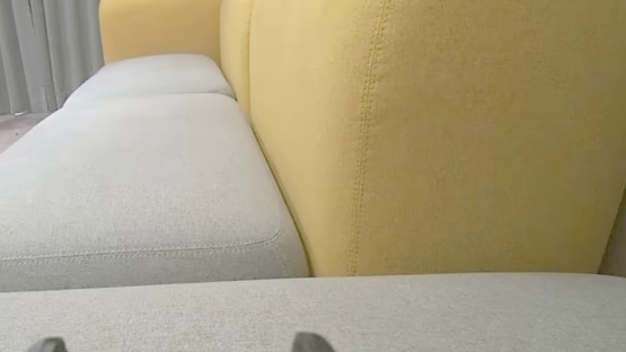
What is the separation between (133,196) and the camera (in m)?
0.743

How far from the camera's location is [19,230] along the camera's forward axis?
65.8 cm

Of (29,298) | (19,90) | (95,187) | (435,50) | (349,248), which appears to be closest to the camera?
(29,298)

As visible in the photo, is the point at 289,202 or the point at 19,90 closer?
the point at 289,202

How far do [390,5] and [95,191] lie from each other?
0.435m

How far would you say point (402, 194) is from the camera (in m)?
0.635

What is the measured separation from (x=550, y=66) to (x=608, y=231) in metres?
0.211

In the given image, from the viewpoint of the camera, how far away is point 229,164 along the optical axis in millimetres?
928

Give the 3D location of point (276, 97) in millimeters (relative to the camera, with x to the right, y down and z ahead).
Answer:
(-68, -137, 1068)

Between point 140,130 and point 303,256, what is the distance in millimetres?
539

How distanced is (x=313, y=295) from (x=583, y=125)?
1.107 feet

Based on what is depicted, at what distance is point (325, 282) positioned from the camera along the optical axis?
0.508 metres

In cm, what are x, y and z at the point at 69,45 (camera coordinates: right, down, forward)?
(-154.9, -86.0, 359.1)

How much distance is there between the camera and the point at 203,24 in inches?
112.12

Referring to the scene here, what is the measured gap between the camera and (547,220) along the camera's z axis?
26.24 inches

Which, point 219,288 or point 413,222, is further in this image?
point 413,222

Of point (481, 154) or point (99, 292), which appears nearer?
point (99, 292)

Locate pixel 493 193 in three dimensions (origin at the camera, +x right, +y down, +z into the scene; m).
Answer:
(0.181, 0.023, 0.644)

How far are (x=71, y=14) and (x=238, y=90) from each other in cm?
225.9

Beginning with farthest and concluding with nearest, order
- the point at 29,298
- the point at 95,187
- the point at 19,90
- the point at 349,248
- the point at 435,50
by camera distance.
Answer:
the point at 19,90 → the point at 95,187 → the point at 349,248 → the point at 435,50 → the point at 29,298

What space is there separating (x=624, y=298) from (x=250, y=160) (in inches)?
23.84

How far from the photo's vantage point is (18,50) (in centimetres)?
352.0

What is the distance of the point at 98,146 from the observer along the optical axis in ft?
3.303
